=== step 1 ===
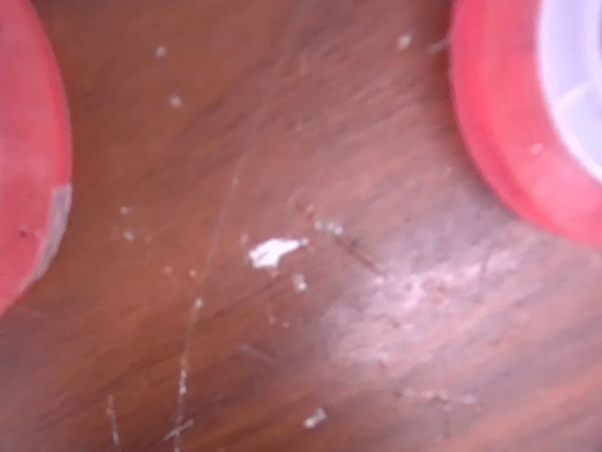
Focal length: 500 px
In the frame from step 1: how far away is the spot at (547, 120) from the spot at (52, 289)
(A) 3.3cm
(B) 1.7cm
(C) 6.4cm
(C) 6.4cm
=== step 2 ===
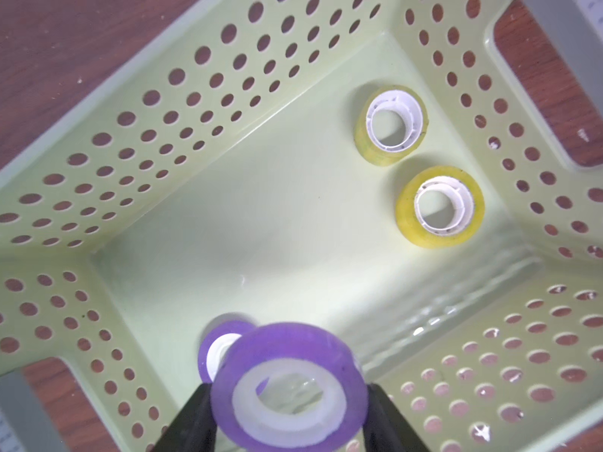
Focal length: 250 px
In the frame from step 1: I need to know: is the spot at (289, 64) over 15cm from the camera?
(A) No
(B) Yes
(A) No
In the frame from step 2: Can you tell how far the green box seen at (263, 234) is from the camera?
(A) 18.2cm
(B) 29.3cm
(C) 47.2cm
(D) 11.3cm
(A) 18.2cm
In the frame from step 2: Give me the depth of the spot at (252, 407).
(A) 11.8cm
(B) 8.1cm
(B) 8.1cm
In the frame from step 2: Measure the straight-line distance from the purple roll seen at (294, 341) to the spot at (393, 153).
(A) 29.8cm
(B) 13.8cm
(B) 13.8cm
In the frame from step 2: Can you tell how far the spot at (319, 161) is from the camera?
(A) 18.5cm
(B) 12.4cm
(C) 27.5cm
(A) 18.5cm
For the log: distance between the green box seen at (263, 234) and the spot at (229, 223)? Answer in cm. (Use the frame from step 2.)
2.6cm
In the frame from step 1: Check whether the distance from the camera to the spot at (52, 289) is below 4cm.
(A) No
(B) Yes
(A) No
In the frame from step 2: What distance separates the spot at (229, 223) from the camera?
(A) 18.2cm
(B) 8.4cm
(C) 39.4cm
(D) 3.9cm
(A) 18.2cm
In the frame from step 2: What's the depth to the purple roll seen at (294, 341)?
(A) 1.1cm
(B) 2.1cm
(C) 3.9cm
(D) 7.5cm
(D) 7.5cm
